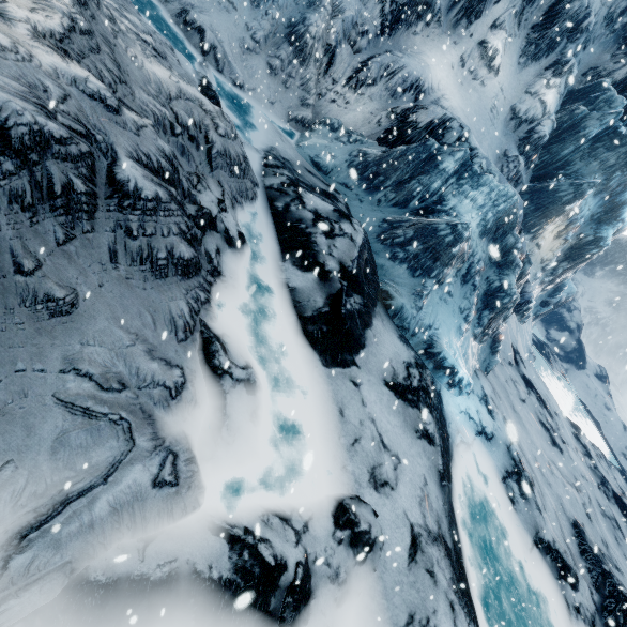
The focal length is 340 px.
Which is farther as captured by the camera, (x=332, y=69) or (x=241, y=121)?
(x=332, y=69)

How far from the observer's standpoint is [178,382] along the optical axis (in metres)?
4.73

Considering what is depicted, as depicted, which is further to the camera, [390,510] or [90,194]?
[390,510]

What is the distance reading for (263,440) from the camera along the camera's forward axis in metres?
5.64

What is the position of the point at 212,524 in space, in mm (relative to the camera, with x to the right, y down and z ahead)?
(-1264, 2668, 4296)

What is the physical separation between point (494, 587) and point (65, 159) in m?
12.2

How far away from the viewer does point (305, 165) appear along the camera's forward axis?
12.8 m

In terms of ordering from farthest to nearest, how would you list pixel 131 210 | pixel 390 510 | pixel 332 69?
1. pixel 332 69
2. pixel 390 510
3. pixel 131 210

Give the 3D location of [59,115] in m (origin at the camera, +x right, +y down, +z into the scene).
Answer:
(-2.98, -2.33, 4.17)

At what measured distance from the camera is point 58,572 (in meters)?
3.11

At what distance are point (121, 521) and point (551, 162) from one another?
3206cm

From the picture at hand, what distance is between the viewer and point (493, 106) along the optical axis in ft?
71.6

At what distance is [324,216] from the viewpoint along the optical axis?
31.9 feet

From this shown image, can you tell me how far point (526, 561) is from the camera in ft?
32.7

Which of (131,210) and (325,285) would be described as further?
(325,285)

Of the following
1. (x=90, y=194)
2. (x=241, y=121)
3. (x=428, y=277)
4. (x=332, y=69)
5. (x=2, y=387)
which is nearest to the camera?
(x=2, y=387)

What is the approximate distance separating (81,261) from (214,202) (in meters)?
3.42

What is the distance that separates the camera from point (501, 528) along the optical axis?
1002cm

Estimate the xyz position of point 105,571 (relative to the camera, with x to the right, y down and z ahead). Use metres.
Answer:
(-2.01, 2.52, 3.33)

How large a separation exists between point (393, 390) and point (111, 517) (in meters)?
6.35

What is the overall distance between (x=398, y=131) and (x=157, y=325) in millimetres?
13996

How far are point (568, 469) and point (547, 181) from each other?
19.4 m

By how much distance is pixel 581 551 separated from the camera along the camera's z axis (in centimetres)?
1316
